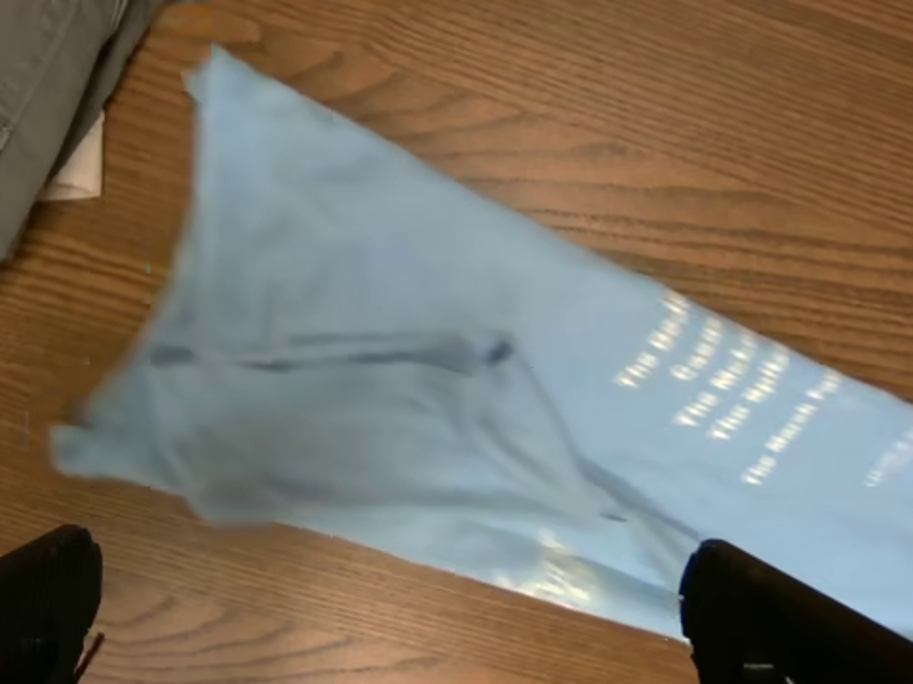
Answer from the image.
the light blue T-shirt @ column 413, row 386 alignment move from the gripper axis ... 0.9 cm right, then 8.0 cm down
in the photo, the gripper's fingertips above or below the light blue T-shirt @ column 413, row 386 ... below
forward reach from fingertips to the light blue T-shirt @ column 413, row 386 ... 19.2 cm
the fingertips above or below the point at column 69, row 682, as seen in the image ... above
